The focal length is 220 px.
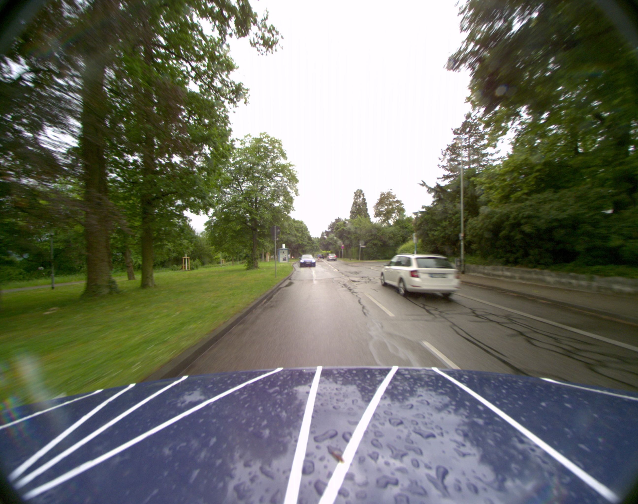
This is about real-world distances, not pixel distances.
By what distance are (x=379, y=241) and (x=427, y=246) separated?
17320 millimetres

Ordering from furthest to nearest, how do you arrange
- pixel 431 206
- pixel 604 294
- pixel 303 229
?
pixel 303 229, pixel 431 206, pixel 604 294

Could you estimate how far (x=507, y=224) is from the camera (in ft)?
35.2

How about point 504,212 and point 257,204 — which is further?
point 257,204

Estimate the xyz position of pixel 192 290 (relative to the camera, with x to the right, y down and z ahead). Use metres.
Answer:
(-5.53, 1.56, 9.68)

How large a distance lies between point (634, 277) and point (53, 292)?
2665 cm

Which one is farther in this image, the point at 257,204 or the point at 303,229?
the point at 303,229

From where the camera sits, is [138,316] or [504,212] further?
[504,212]

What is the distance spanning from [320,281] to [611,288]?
10.8 meters

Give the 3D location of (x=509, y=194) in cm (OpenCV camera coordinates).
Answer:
(952, -304, 1130)

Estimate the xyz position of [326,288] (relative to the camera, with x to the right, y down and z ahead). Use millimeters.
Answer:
(298, 1573, 10263)

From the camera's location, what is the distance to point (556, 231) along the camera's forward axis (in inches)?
343

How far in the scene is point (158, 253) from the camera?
13221 mm

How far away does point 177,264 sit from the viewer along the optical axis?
39173 mm

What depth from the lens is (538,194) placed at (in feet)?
38.2

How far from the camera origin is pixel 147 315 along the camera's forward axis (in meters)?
5.72

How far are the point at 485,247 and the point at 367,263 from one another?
18929 mm

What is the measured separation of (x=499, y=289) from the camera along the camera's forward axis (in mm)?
9758

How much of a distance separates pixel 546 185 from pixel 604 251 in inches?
225

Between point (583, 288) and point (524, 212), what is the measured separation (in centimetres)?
338

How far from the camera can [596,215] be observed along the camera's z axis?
842cm

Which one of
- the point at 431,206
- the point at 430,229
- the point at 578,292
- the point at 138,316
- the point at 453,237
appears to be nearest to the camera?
the point at 138,316

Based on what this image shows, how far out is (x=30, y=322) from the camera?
5.88 metres
